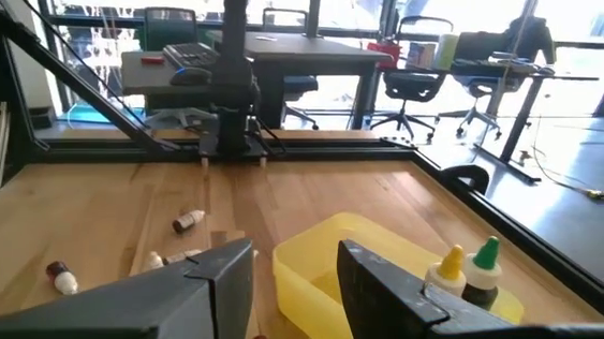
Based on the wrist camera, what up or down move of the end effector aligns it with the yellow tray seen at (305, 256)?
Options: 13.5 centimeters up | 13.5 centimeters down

13.5 centimeters down

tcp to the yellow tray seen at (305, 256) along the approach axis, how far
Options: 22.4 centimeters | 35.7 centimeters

22.4 centimeters

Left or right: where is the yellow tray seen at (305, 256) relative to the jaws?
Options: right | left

right

